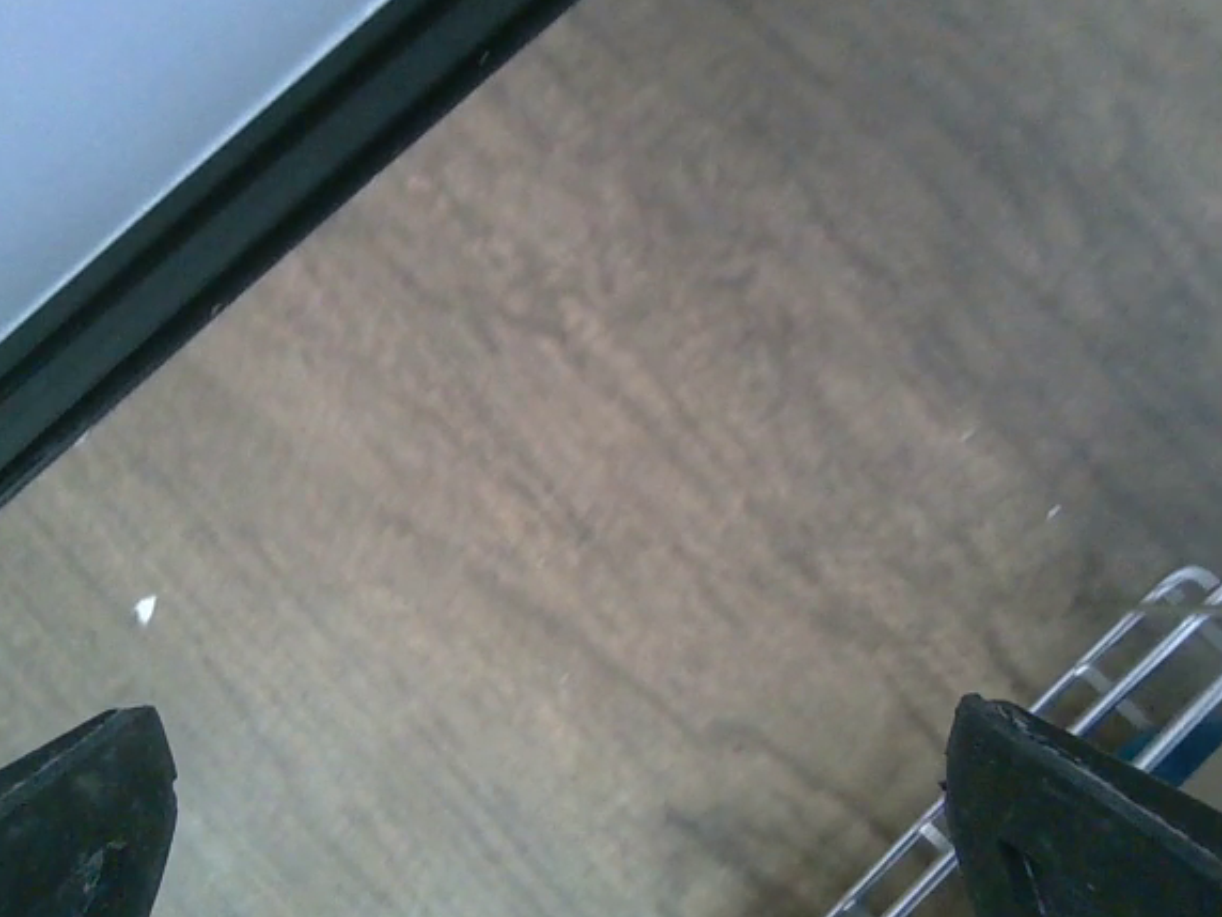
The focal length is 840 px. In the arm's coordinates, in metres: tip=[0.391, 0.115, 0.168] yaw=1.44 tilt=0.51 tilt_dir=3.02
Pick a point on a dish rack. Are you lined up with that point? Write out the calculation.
Dish rack: at (1146, 689)
Spot straight below the gripper: (561, 606)
Offset right in the image: about 0.175 m
Offset up in the image: about -0.026 m
Image right, in the arm's axes = (cos(yaw), sin(yaw)) = (cos(1.44), sin(1.44)) = (0.130, 0.991)
Image up, in the arm's axes = (-sin(yaw), cos(yaw)) = (-0.991, 0.130)
Move = offset right * image right + offset up * image up = 0.175 * (0.130, 0.991) + (-0.026) * (-0.991, 0.130) = (0.049, 0.170) m
New position = tip + move = (0.391, 0.115) + (0.049, 0.170) = (0.440, 0.285) m
Length of the move = sqrt(0.049^2 + 0.170^2) = 0.177 m
Lined up (within 0.02 m)? 0.177 >= 0.02, so no
